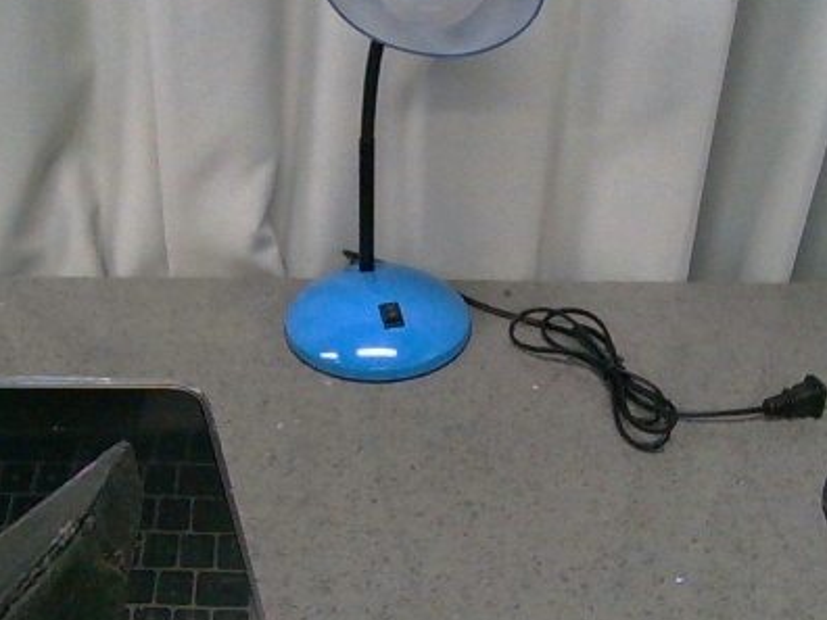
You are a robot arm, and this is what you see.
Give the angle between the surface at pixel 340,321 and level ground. 19°.
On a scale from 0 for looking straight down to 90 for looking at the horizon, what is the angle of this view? 57°.
